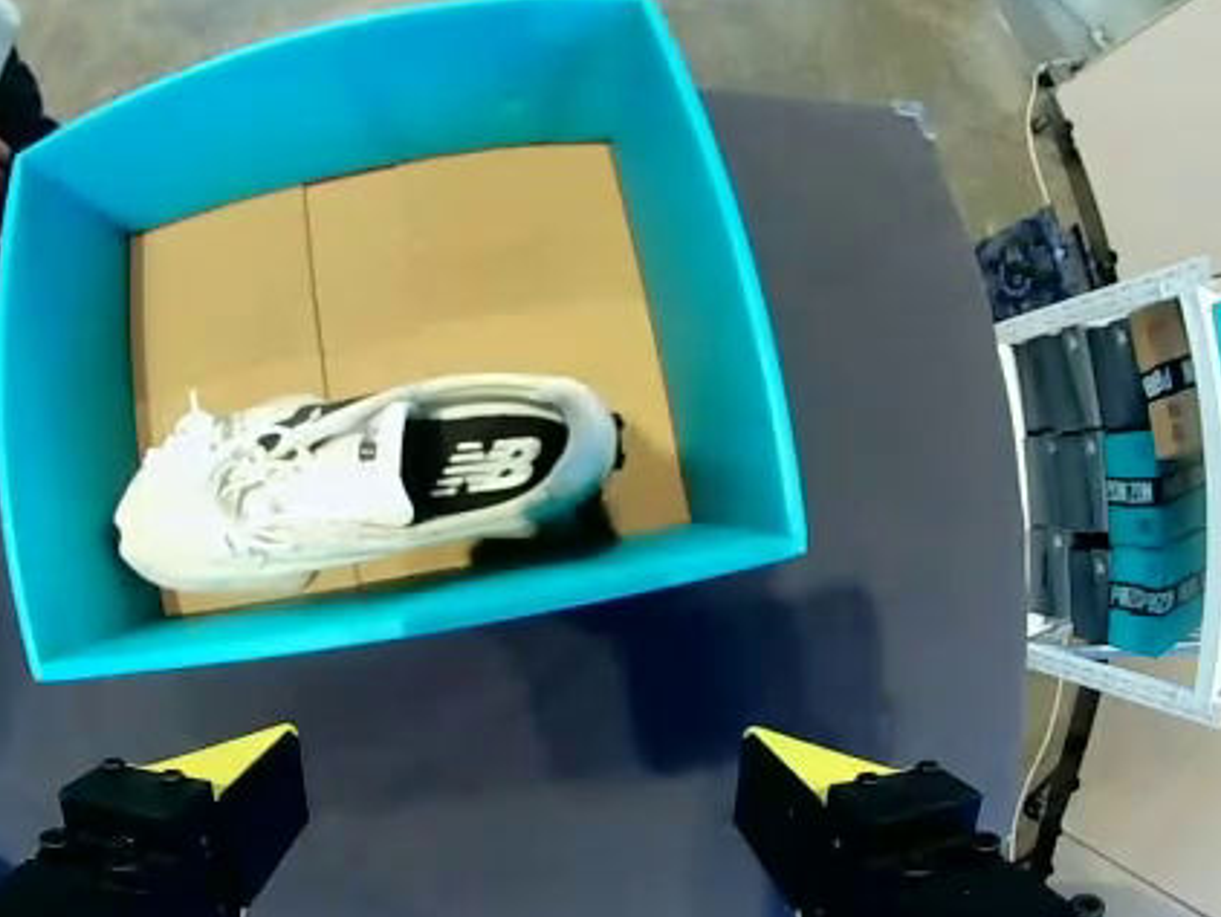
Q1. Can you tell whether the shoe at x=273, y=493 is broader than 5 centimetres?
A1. yes

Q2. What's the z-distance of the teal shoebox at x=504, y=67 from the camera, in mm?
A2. The camera is separated from the teal shoebox at x=504, y=67 by 276 millimetres.

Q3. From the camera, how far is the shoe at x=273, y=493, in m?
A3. The distance from the camera to the shoe at x=273, y=493 is 0.271 metres.

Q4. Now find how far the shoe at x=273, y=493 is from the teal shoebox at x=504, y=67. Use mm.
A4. Measured in 3D, the distance from the teal shoebox at x=504, y=67 to the shoe at x=273, y=493 is 266 millimetres.

